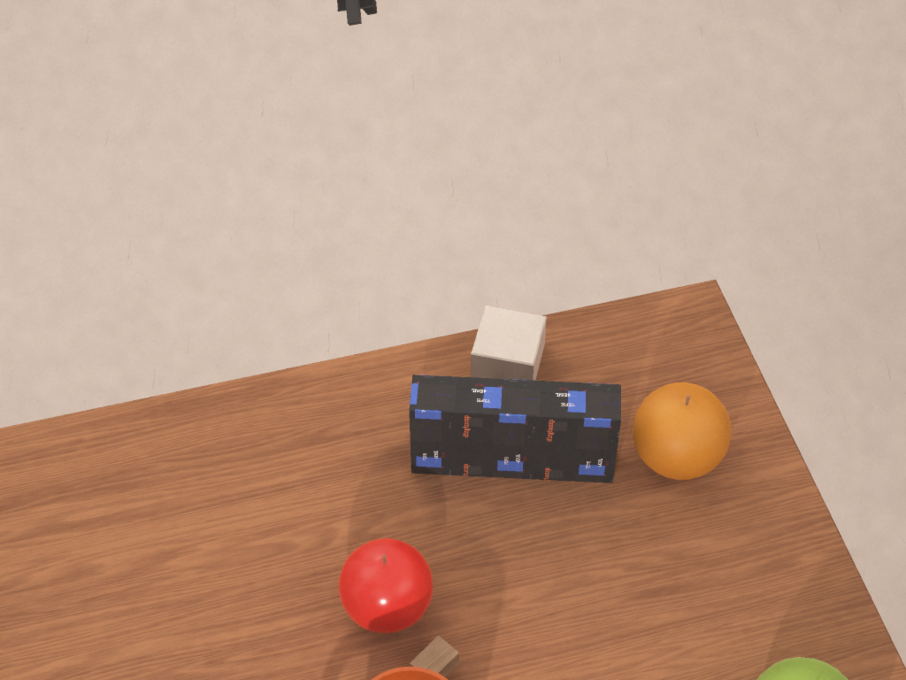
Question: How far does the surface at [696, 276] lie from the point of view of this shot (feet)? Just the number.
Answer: 8

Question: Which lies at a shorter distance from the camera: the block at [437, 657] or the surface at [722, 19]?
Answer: block at [437, 657]

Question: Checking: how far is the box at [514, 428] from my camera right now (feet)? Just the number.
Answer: 4

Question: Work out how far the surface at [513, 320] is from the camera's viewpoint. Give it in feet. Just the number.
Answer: 5

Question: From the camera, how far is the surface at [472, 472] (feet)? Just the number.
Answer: 5

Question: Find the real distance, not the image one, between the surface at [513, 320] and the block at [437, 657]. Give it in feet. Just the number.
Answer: 1

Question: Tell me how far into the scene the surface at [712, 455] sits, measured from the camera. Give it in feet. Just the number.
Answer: 4

